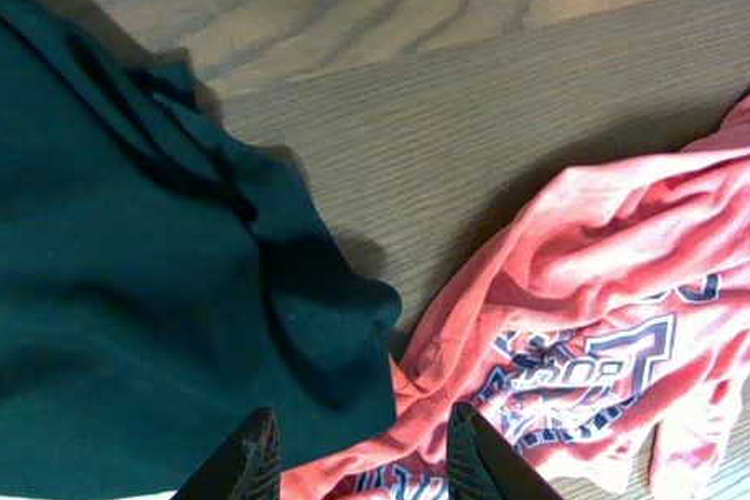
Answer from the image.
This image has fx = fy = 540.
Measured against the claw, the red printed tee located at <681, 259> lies right.
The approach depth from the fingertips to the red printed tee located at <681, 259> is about 23.3 centimeters.
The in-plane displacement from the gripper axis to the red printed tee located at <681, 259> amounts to 20.2 centimeters to the right and 7.3 centimeters down.
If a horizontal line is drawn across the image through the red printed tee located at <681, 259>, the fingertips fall below it.
